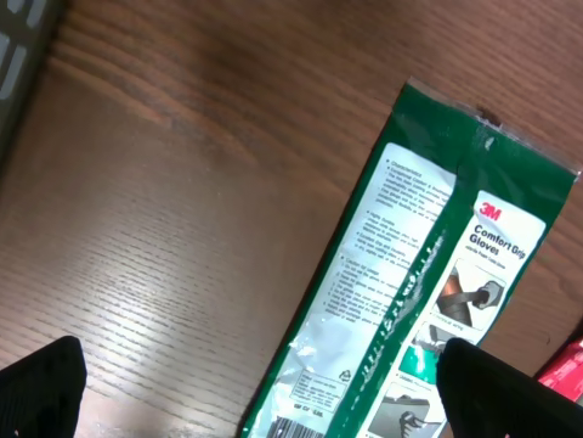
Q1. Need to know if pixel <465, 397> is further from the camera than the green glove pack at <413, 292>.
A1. no

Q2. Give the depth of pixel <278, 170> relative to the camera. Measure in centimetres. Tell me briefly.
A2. The depth at pixel <278, 170> is 25.2 cm.

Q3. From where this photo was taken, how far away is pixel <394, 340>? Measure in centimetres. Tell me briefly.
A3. The camera sees pixel <394, 340> at a depth of 26.8 cm.

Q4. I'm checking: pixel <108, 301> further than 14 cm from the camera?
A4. yes

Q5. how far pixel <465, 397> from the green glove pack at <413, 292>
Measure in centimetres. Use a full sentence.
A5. As the crow flies, pixel <465, 397> to the green glove pack at <413, 292> is 19.0 cm.

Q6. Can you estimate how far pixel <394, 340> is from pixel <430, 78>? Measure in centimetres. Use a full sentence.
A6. The actual distance between pixel <430, 78> and pixel <394, 340> is close to 17.3 cm.

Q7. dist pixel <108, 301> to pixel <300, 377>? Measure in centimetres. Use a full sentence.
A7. Measured point to point, pixel <108, 301> and pixel <300, 377> are 13.4 cm apart.

